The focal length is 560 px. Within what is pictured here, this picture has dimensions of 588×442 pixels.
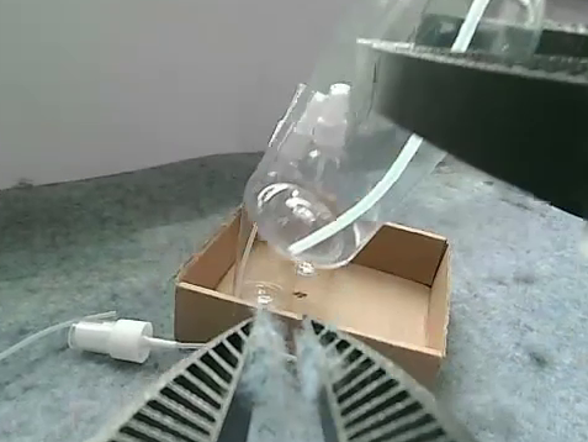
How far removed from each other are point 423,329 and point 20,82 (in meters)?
0.360

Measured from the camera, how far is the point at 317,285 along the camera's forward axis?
1.335 feet

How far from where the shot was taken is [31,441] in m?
0.252

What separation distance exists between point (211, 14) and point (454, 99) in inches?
18.72

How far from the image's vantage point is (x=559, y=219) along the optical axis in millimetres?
601

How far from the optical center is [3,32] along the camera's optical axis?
42.2 cm

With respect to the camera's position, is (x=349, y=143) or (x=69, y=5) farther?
(x=69, y=5)

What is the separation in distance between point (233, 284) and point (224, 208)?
0.419ft

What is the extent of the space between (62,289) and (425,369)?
0.232 meters

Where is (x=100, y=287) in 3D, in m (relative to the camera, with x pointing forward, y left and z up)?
(0.368, 0.128, -0.044)

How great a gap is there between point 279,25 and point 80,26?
8.17 inches

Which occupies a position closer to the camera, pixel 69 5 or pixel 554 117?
pixel 554 117

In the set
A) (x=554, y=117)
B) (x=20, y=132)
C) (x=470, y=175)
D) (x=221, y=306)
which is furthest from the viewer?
(x=470, y=175)

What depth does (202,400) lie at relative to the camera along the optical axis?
10.2 cm

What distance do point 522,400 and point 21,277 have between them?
324 mm

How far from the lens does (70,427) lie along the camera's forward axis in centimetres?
26.3

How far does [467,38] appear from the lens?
12.6 centimetres

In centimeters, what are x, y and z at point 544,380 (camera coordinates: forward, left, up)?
(35.2, -16.0, -10.2)

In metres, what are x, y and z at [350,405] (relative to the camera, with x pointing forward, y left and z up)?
(0.101, -0.010, -0.034)

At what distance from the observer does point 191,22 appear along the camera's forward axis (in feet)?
1.705

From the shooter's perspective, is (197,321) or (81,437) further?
(197,321)

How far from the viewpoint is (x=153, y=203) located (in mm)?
489

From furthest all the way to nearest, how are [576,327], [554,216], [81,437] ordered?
[554,216]
[576,327]
[81,437]
